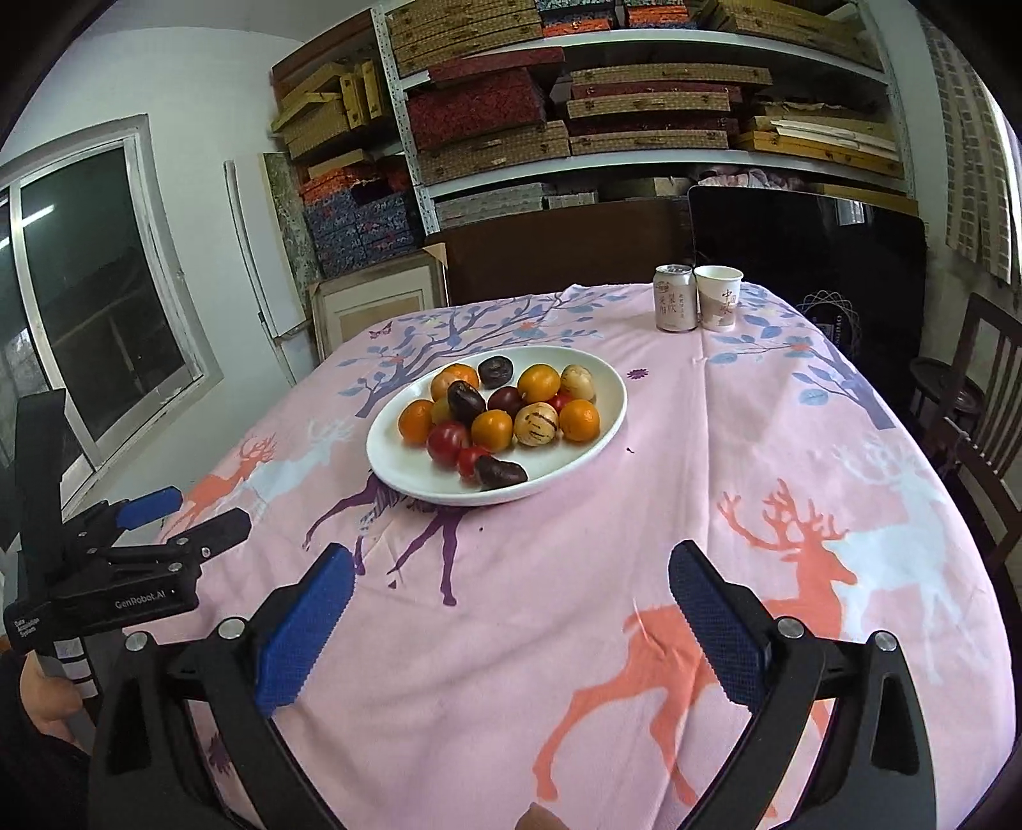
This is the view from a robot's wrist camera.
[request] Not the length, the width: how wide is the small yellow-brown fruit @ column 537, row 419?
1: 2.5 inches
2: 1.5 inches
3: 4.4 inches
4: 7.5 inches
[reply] 2
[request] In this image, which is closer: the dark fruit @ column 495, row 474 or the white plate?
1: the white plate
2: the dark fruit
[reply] 2
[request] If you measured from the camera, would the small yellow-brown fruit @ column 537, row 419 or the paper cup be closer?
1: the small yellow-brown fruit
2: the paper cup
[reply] 1
